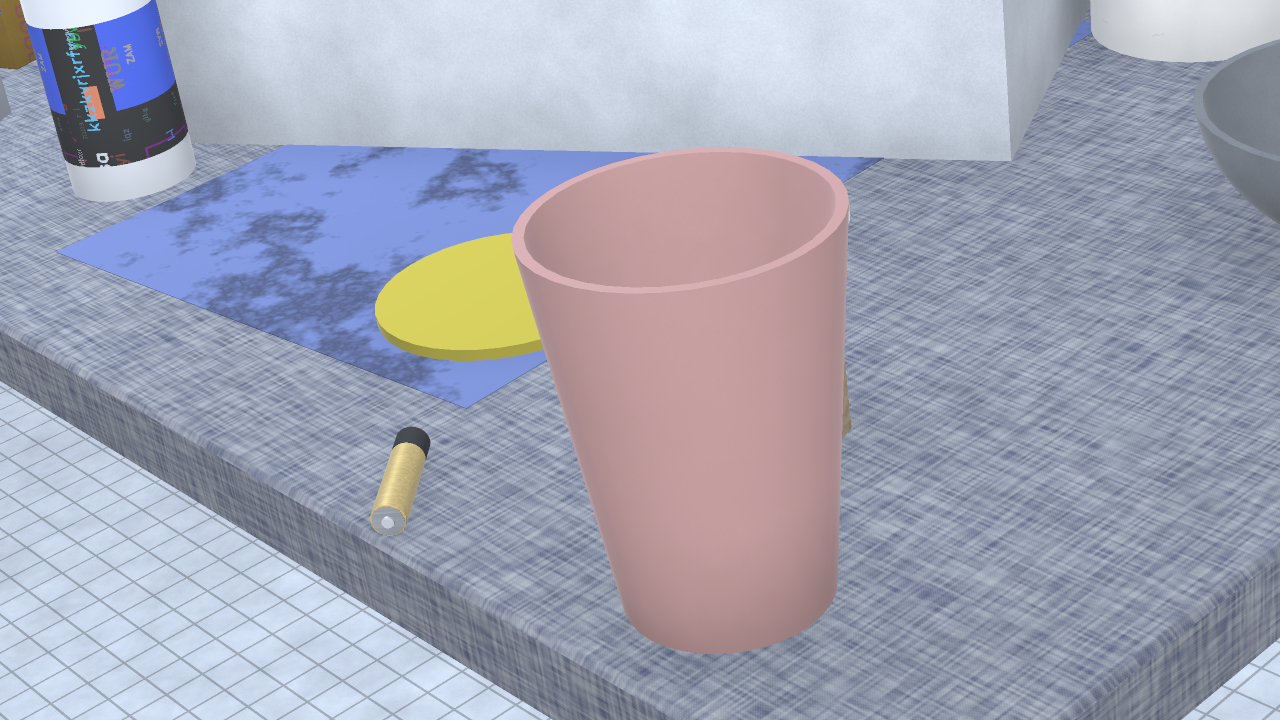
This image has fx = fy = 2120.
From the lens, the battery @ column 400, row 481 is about 604mm away.
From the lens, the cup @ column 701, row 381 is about 481mm away.
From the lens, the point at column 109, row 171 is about 842mm away.
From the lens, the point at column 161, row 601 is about 2089mm away.
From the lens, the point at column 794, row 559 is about 519mm away.
